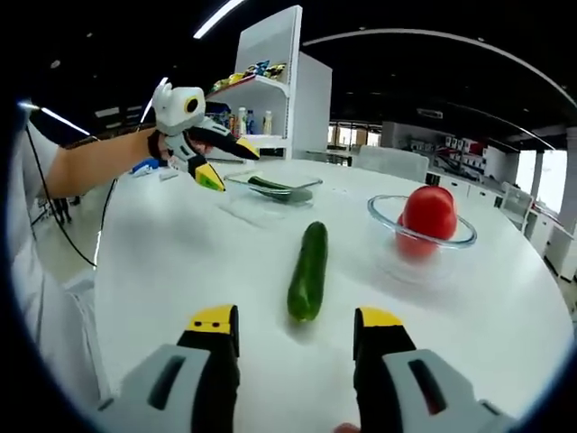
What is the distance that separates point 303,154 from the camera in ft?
9.755

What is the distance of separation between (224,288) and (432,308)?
21.9cm

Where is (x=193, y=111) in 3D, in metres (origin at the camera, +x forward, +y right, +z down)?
(0.224, -0.161, -0.160)

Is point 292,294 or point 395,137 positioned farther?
point 395,137

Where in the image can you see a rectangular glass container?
(305,186)

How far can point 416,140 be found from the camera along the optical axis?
4906mm

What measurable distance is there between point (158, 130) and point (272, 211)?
10.52 inches

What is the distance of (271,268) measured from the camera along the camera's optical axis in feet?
0.694

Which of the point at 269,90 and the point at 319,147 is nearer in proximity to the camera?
the point at 269,90

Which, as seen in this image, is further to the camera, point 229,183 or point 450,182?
point 450,182

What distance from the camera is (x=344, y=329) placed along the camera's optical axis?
5.38 inches

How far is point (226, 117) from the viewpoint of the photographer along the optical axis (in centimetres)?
109.7

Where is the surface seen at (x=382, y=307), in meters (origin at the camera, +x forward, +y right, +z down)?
(0.158, 0.081, 0.088)

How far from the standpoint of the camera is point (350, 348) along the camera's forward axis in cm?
11.8

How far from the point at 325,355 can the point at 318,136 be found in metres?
3.467

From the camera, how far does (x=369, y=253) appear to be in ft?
0.819

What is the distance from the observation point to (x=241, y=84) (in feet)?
3.031

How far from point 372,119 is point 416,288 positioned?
19.596ft
